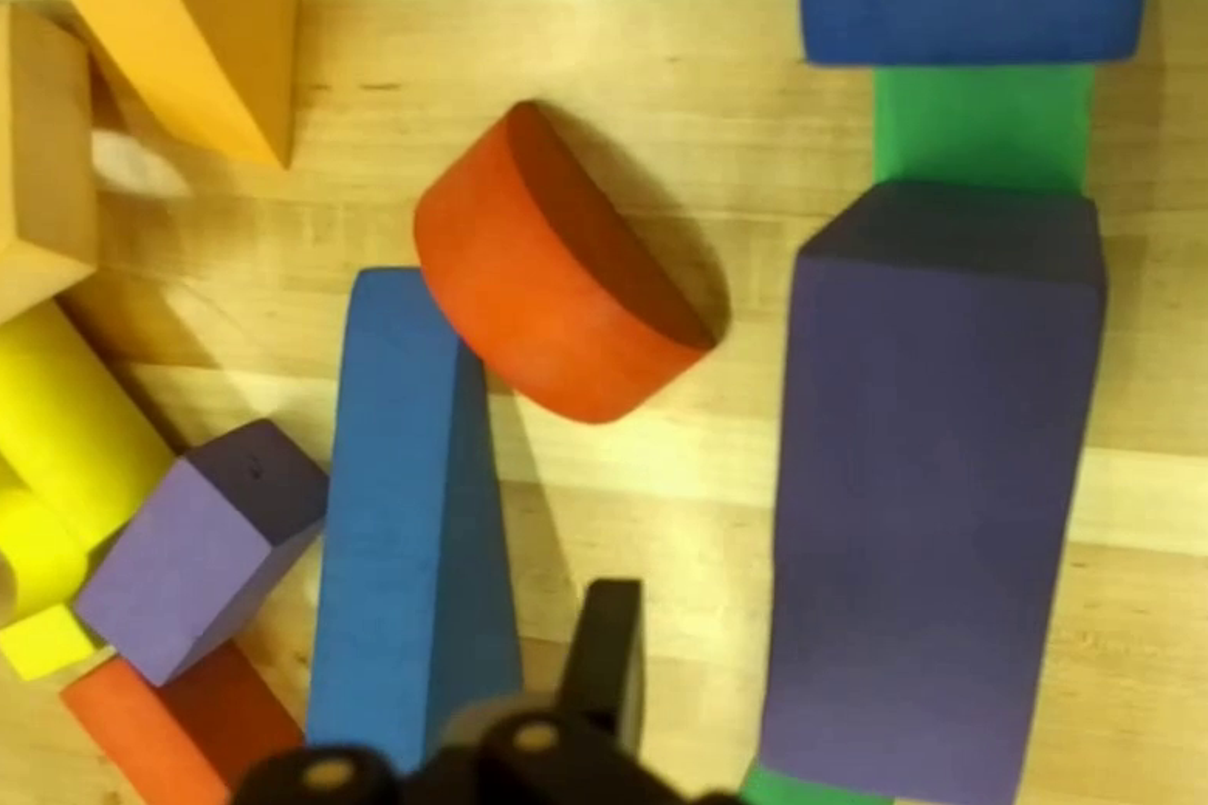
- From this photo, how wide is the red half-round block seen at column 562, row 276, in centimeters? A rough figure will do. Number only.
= 5
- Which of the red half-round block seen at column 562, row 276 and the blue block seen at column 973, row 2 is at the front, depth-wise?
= blue block
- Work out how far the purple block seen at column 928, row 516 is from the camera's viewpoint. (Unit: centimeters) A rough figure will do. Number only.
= 14
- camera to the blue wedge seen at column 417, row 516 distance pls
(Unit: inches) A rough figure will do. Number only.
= 12
